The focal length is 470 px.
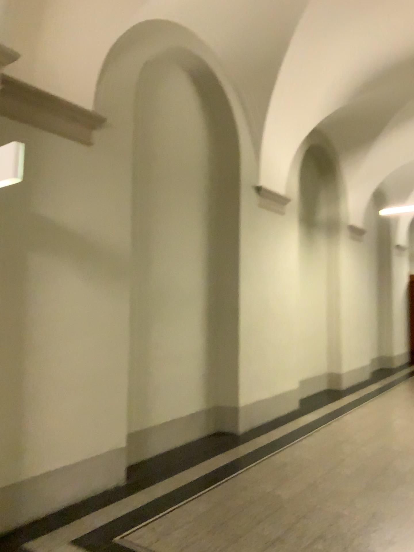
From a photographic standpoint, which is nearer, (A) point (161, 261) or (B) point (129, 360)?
(B) point (129, 360)

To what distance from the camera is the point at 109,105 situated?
3.95 m

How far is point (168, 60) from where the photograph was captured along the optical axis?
4.94 m

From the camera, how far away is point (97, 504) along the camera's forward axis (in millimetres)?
3490

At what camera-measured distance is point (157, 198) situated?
189 inches

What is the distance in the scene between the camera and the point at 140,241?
466cm

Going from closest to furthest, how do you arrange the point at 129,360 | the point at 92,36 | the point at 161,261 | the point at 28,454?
the point at 28,454 < the point at 92,36 < the point at 129,360 < the point at 161,261

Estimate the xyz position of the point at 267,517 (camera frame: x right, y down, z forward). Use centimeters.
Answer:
(42, 173, 331)

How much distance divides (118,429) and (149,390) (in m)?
0.75

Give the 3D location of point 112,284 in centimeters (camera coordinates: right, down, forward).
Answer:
(-81, 9, 394)

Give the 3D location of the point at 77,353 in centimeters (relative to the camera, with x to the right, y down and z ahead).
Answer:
(-101, 62, 362)

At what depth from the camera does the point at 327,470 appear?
4258 millimetres

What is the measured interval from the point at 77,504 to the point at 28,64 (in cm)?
324

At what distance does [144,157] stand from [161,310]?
1.58 metres

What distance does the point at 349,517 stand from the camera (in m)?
3.34

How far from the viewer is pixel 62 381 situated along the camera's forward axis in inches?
137

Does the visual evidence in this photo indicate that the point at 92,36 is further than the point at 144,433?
No

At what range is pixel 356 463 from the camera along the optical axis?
14.5ft

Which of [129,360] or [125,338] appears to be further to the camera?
[129,360]

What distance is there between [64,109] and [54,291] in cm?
138

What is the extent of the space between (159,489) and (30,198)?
2.48 m

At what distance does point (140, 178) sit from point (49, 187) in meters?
1.37

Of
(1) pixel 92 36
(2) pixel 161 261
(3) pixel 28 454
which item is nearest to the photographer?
(3) pixel 28 454
